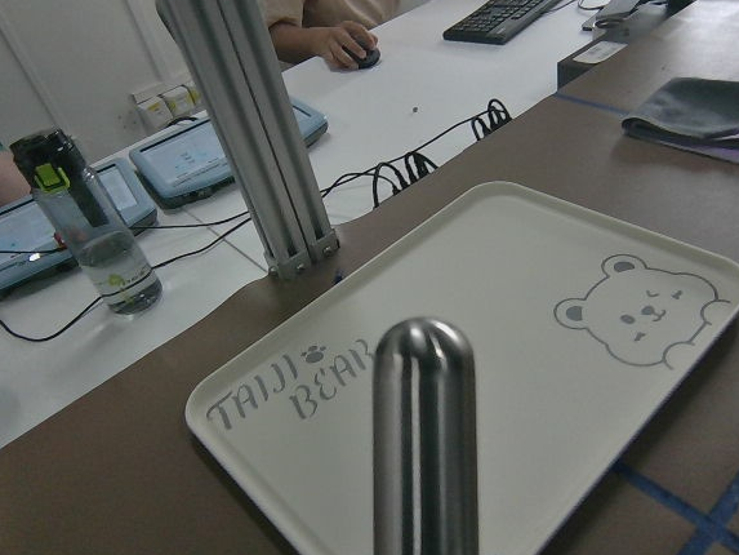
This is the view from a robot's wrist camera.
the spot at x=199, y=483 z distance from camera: 16 inches
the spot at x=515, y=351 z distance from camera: 18 inches
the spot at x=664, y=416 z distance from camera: 15 inches
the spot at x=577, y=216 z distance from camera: 22 inches
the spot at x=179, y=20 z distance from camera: 16 inches
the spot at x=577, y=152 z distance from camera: 25 inches
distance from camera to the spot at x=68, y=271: 32 inches
